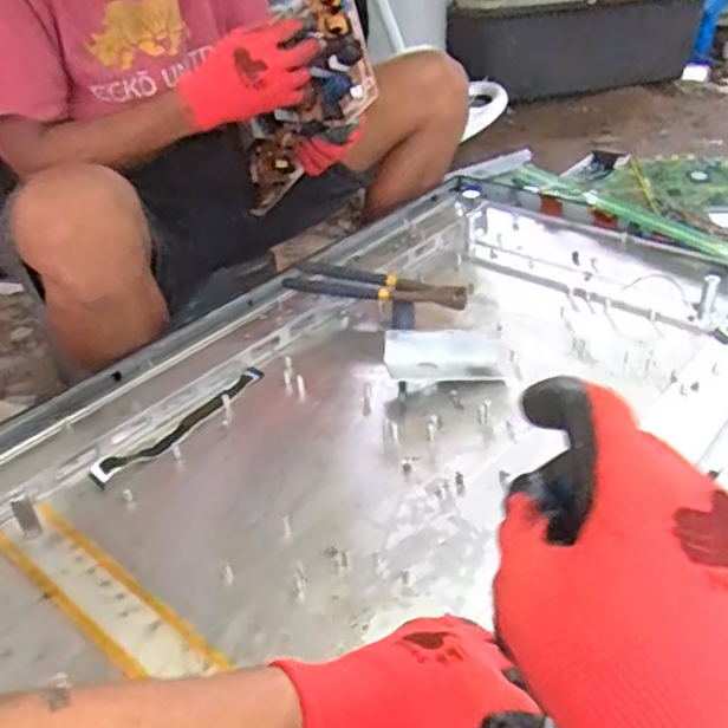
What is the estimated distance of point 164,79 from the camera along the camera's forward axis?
1.052 meters

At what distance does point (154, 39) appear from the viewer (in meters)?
1.024

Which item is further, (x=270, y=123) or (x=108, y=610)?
(x=270, y=123)

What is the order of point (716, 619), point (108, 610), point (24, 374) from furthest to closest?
point (24, 374)
point (108, 610)
point (716, 619)

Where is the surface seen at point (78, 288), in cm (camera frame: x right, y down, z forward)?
(-28.3, -7.4, 72.5)

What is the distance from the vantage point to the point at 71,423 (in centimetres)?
75.1

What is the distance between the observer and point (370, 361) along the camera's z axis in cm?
81.9

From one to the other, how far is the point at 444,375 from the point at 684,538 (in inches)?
21.93

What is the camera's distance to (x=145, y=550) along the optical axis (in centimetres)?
61.8

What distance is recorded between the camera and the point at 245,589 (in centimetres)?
56.6

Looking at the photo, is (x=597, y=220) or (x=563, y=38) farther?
(x=563, y=38)

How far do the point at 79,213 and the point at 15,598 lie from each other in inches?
14.39

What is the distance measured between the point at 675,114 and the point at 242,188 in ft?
5.520

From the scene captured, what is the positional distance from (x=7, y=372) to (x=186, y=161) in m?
0.617

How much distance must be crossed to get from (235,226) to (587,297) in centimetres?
56.5

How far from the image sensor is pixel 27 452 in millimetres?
726

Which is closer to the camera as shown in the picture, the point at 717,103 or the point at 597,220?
the point at 597,220

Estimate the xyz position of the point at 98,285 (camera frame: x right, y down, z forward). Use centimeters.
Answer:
(-26.0, -7.7, 71.8)

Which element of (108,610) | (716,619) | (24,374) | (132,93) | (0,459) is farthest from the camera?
(24,374)

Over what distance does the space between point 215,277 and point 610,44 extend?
1.693 metres

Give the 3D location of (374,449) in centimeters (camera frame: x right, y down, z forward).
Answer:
(0.9, 8.1, 69.1)

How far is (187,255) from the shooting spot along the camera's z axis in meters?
1.133

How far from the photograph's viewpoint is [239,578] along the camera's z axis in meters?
0.577
